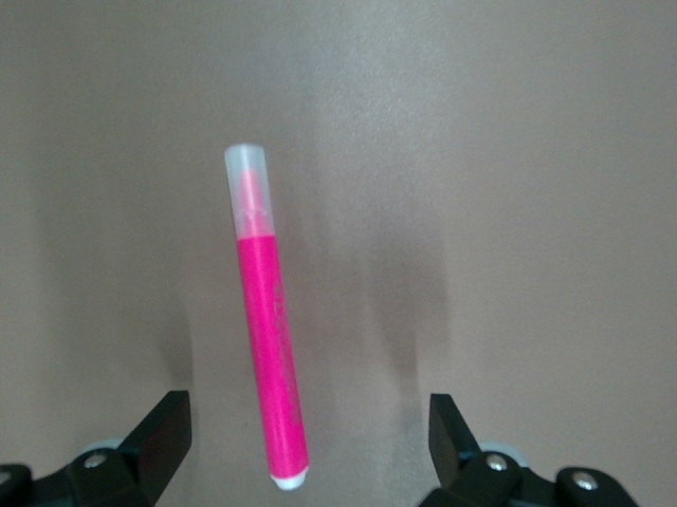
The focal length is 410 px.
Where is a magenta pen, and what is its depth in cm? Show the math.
Pixel: (245, 158)
Opposite edges: (247, 319), (286, 314)
Span in pixels = √((286 − 247)² + (319 − 314)²) = 39 px
Actual span ≈ 1.5 cm
Depth = focal length × actual span ÷ span in pixels = 410 × 1.5 ÷ 39 = 15.8 cm
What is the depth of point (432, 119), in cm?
16.7
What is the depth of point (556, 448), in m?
0.17
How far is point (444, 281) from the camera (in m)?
0.17
